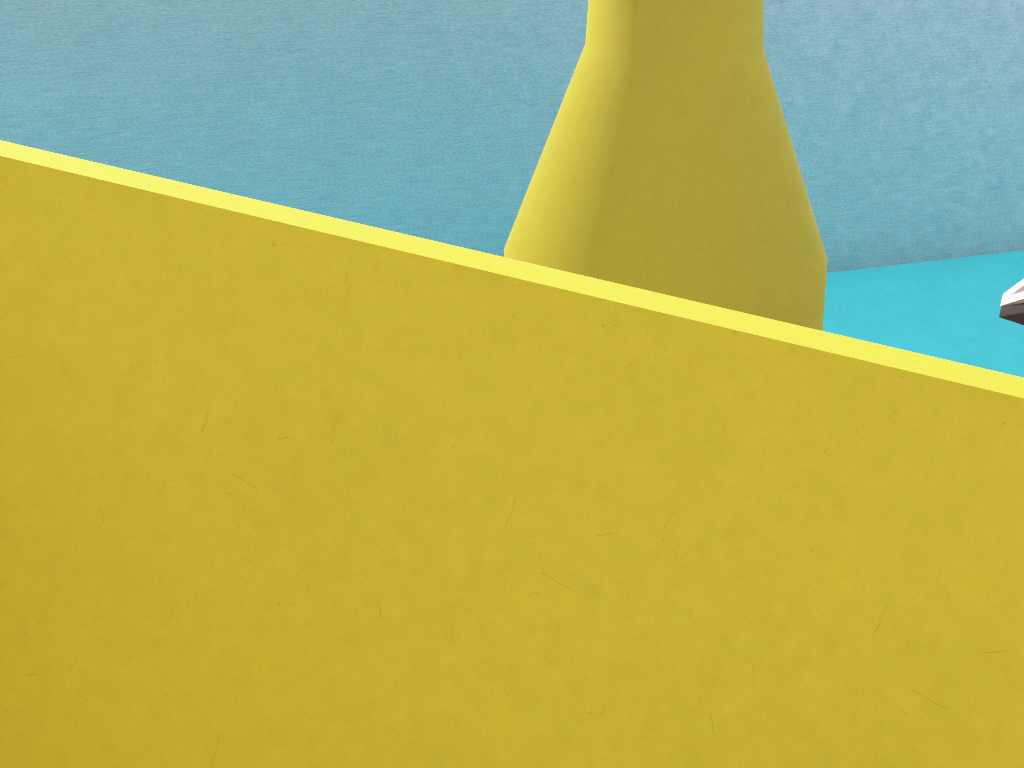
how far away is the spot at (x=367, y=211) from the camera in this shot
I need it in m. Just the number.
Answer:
2.78
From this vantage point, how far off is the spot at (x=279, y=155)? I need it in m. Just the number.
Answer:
2.72
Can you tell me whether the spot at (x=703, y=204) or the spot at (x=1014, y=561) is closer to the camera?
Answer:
spot at (x=1014, y=561)
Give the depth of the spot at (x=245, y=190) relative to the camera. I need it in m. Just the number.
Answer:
2.72
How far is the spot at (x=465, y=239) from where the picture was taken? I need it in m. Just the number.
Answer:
2.84
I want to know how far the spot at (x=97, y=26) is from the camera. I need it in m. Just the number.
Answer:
2.59
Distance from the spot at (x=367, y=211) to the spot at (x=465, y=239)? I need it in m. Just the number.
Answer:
0.13
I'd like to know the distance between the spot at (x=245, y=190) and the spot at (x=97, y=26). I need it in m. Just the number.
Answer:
0.26
